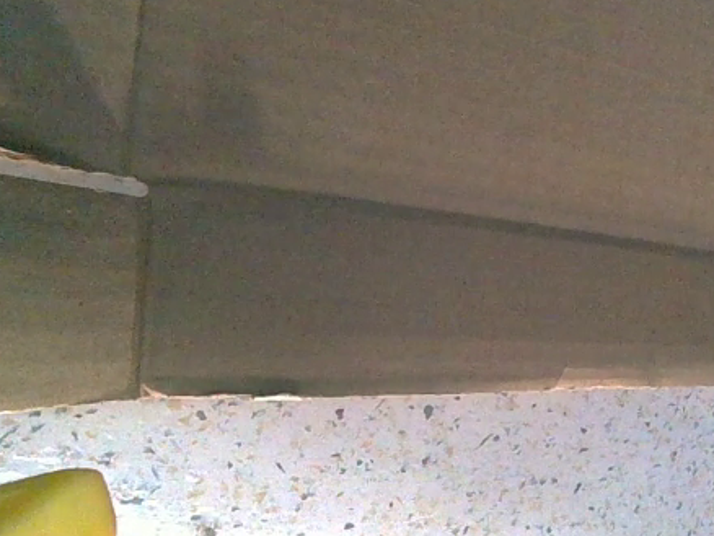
Prompt: Given the spot at (586, 207) and the spot at (294, 30), return the one closer to the camera.
Response: The spot at (294, 30)

Prompt: Is the distance from the camera to the spot at (690, 409) greater than the distance to the spot at (158, 21)? (Y/N)
Response: Y

Prompt: Any idea how far the spot at (141, 2) is from the spot at (654, 505)? Use cm.
Response: About 23.6 centimeters

Prompt: What's the depth of the spot at (654, 505) in this frame? Use cm.
Response: About 23.2 centimeters

Prompt: Tell me which of the spot at (141, 2) and the spot at (677, 421) sits nearer to the lens.
Response: The spot at (141, 2)

